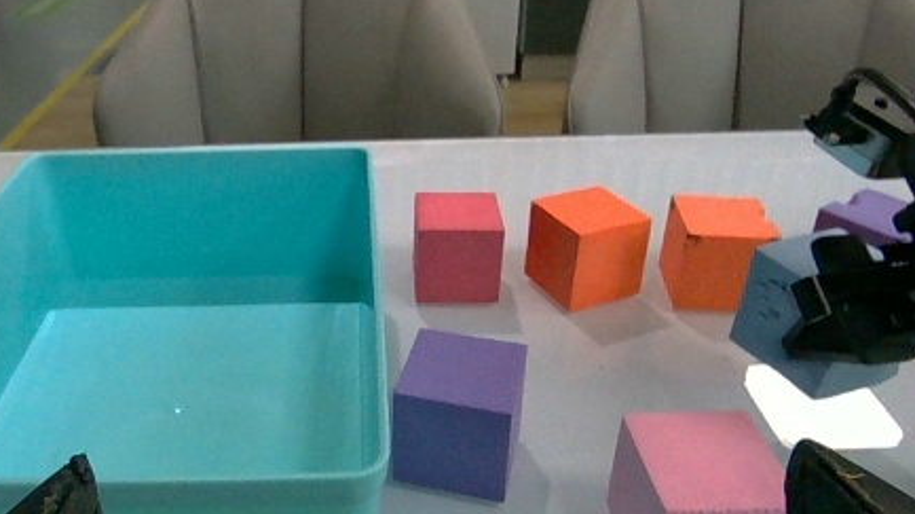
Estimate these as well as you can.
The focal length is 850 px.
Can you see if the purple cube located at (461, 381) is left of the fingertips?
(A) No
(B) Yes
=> A
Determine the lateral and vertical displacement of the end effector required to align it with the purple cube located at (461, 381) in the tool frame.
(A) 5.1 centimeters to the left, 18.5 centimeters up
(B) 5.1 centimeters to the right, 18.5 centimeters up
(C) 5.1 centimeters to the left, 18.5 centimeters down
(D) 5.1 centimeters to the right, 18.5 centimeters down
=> D
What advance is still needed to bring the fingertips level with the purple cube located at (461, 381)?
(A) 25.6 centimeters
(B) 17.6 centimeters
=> A
